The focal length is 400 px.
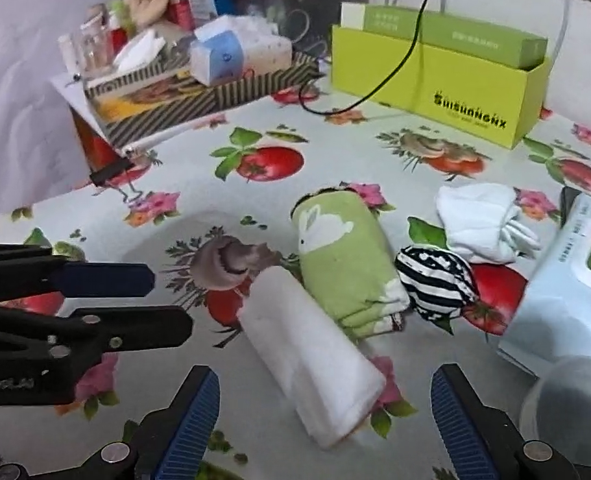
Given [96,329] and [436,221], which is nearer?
[96,329]

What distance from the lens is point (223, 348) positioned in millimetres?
233

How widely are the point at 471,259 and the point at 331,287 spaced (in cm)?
10.9

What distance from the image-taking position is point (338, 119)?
0.463 m

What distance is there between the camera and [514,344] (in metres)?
0.184

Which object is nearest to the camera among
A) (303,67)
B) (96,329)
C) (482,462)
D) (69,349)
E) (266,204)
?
(482,462)

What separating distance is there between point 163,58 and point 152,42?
0.043 meters

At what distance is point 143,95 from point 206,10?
0.225 metres

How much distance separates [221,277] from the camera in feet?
0.912

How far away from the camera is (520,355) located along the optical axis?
18.0cm

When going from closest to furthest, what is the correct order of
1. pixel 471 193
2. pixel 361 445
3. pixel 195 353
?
pixel 361 445
pixel 195 353
pixel 471 193

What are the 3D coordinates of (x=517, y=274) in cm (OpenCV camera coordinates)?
(16.3, 2.3, 26.2)

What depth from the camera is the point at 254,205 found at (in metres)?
0.340

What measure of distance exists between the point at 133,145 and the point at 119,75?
0.266m

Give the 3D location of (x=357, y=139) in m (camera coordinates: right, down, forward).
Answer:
(0.066, -0.110, 0.420)

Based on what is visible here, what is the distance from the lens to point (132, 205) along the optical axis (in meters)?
0.357

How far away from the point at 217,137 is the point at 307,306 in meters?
0.297

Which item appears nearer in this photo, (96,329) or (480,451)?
(480,451)

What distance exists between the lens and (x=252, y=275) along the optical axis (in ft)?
0.910

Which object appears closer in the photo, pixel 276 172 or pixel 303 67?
pixel 276 172

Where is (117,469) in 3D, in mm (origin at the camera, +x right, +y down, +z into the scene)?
(-38, 46, 66)

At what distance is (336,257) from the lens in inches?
9.65

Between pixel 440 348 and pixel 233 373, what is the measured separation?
0.124 meters
